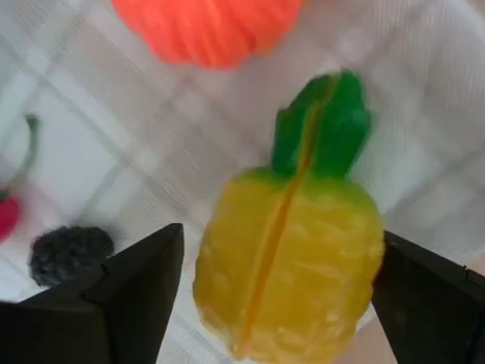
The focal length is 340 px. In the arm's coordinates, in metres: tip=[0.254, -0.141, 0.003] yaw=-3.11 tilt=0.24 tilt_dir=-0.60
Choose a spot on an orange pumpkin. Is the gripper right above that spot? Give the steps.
Orange pumpkin: at (203, 27)
Spot straight below the gripper: (273, 239)
Offset right in the picture ≈ -0.013 m
Offset up in the picture ≈ 0.059 m
Picture right, in the arm's axes = (cos(yaw), sin(yaw)) = (cos(-3.11), sin(-3.11)) = (-1.000, -0.032)
Picture up, in the arm's axes = (-sin(yaw), cos(yaw)) = (0.032, -1.000)
Move = offset right * picture right + offset up * picture up = -0.013 * (-1.000, -0.032) + 0.059 * (0.032, -1.000) = (0.015, -0.059) m
Target = tip + move = (0.254, -0.141) + (0.015, -0.059) = (0.269, -0.200) m
Length of the move = sqrt(0.015^2 + (-0.059)^2) = 0.061 m
Lined up (within 0.02 m)? 0.061 >= 0.02, so no
